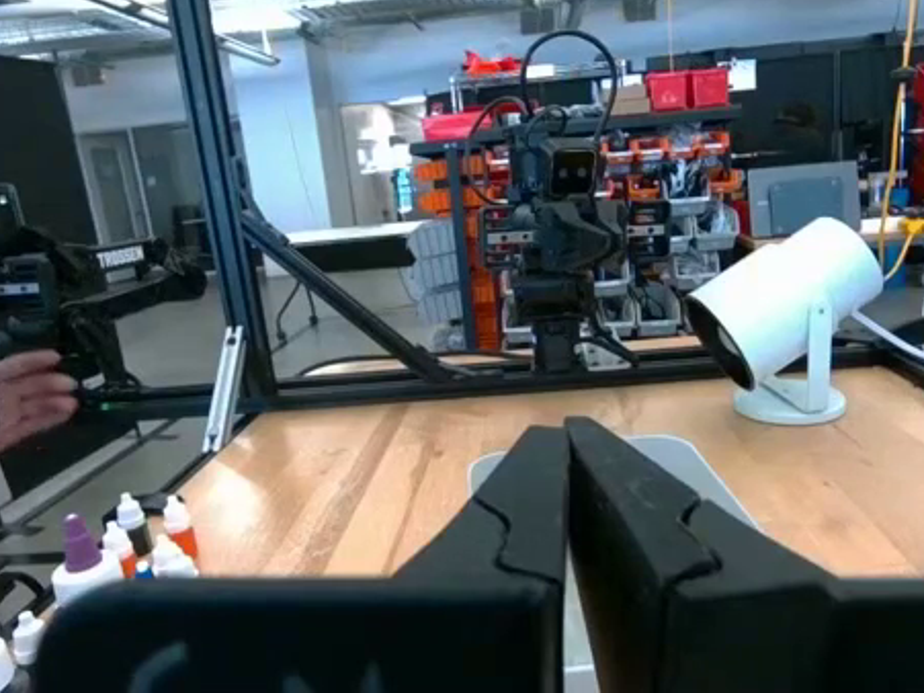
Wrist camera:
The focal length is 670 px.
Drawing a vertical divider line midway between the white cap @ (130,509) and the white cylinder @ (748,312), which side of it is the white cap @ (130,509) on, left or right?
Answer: Left
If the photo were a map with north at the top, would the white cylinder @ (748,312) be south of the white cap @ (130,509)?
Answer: No
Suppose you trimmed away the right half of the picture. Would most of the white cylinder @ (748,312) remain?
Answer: No
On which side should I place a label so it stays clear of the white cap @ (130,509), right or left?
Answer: Right
